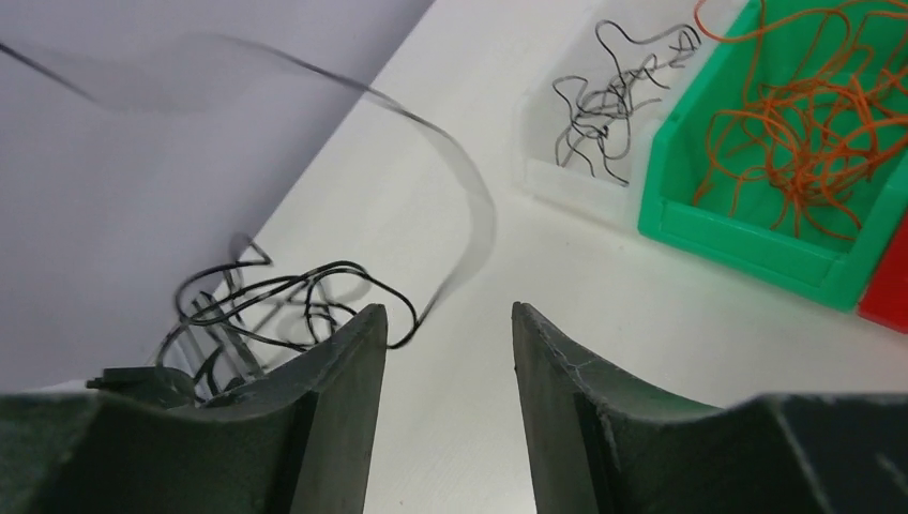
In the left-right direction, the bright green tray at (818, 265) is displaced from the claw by 19 centimetres to the right.
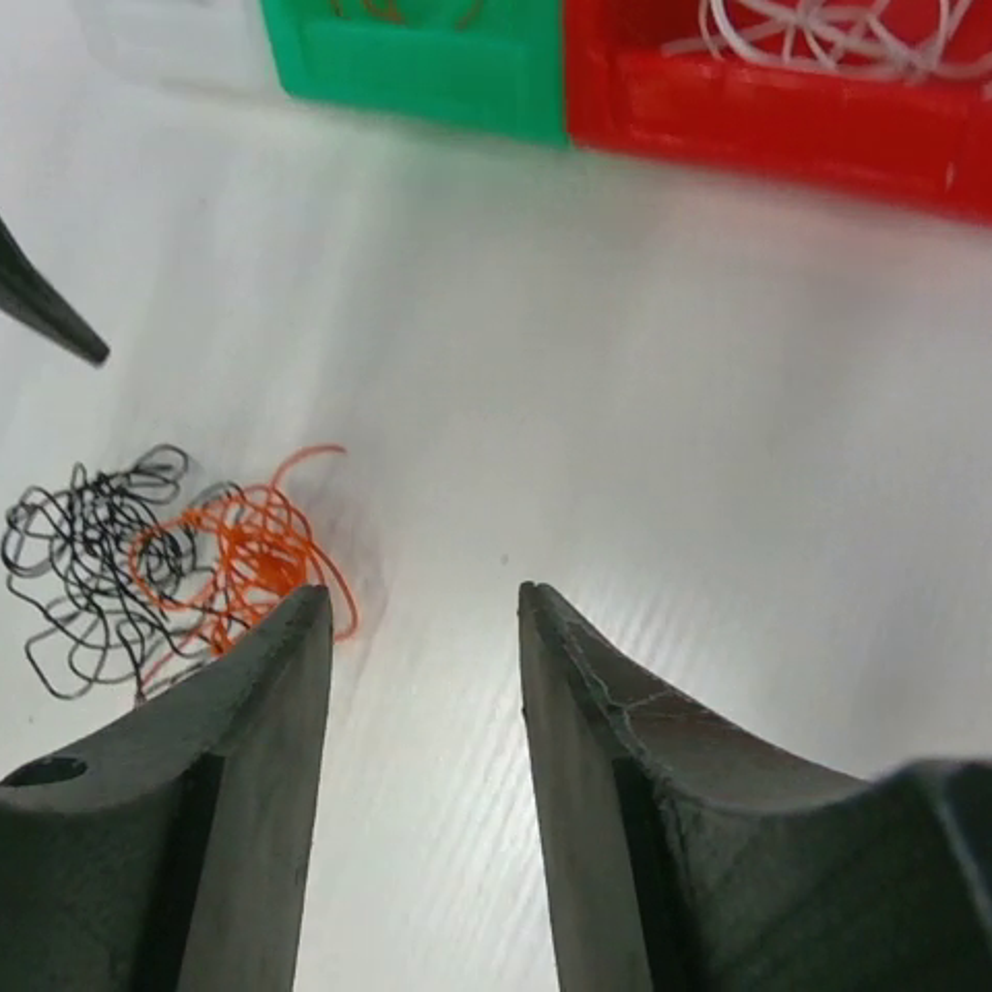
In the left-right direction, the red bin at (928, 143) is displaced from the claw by 12 centimetres to the right.
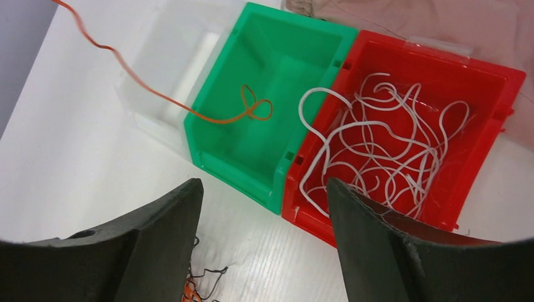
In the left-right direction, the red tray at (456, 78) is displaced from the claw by 15 centimetres to the right.
